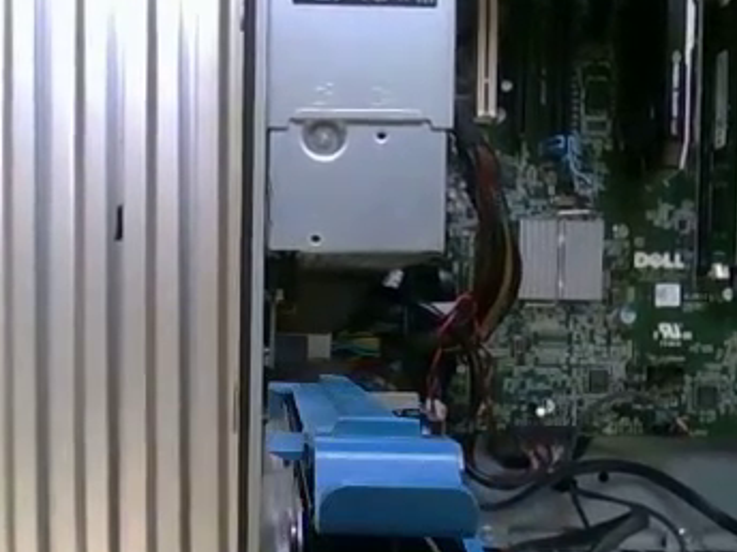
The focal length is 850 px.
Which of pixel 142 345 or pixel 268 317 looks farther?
pixel 142 345

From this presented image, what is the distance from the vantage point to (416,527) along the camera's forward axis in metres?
0.098

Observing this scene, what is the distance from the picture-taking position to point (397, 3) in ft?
1.011

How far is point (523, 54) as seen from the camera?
0.464 meters

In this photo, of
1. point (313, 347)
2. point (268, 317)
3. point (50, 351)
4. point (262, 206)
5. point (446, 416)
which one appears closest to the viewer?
point (262, 206)

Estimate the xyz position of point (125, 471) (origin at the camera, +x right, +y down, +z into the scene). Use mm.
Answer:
(-134, 108, 449)

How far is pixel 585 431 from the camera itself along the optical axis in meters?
0.460

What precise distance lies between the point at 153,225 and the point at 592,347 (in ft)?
0.802

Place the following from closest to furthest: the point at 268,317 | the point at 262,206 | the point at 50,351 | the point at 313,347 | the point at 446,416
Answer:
1. the point at 262,206
2. the point at 268,317
3. the point at 313,347
4. the point at 446,416
5. the point at 50,351

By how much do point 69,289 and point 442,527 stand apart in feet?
1.291

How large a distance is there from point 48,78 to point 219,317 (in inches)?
6.36

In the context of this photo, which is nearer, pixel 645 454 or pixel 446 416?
pixel 446 416

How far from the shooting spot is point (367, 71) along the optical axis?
306 mm

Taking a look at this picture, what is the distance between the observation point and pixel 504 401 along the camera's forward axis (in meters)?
0.455

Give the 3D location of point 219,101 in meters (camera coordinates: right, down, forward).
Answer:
(-0.082, -0.096, 0.470)

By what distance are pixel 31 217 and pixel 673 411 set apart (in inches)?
14.22

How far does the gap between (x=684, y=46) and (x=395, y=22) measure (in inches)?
6.30

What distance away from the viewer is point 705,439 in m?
0.481

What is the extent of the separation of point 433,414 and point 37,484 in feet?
0.722

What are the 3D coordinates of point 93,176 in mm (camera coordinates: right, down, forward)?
(-151, -55, 458)

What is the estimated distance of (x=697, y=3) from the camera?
0.404 meters

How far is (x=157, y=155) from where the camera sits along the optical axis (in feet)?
1.520

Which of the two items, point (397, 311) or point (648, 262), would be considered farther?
point (648, 262)
